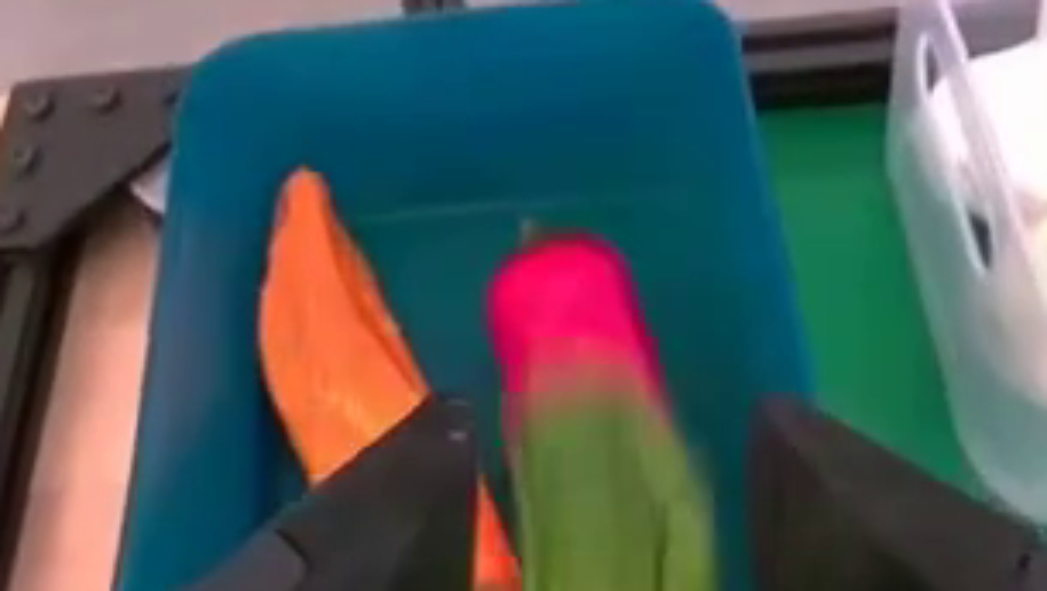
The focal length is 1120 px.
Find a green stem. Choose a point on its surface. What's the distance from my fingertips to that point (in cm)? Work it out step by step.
Where the fingertips would meet: at (580, 446), depth ≈ 11.0 cm
Green stem: at (595, 523), depth ≈ 20.1 cm
Ahead = object depth - fingertip depth = 20.1 - 11.0 = 9.1 cm
Right of the fingertips ≈ 1.1 cm
Down from the fingertips ≈ 3.0 cm
Straight-line distance = √(ahead² + right² + down²) = √(9.1² + 1.1² + 3.0²) = 9.6 cm
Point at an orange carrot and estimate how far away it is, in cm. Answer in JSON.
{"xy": [341, 352], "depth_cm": 25.5}
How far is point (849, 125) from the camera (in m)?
0.31
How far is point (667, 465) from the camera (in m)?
0.21
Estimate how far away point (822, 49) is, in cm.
31.2
